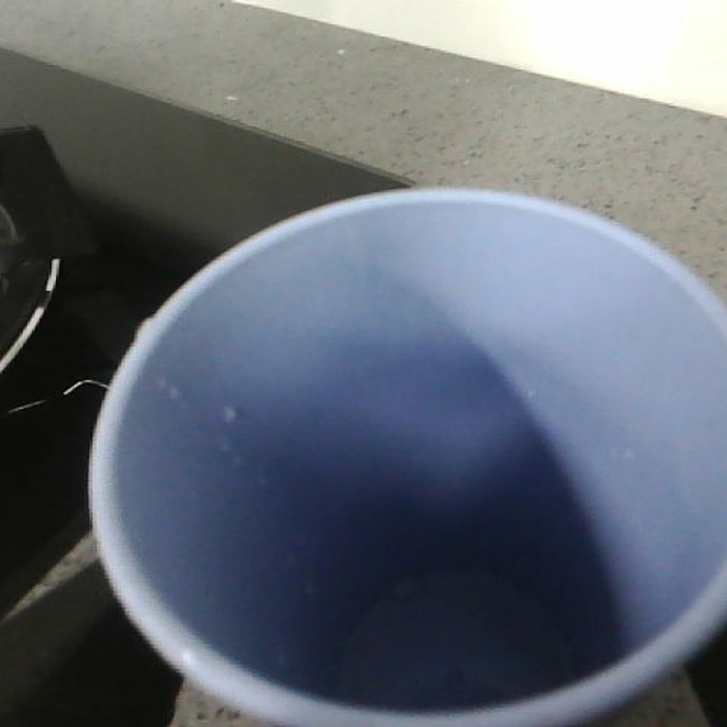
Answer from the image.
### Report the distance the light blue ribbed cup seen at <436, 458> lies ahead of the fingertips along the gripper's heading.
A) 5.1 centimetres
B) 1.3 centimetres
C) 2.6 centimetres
C) 2.6 centimetres

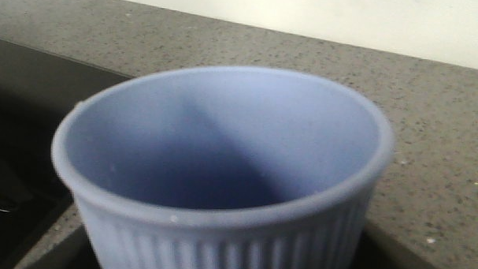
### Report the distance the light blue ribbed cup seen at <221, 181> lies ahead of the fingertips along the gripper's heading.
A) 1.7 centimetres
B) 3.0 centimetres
A) 1.7 centimetres

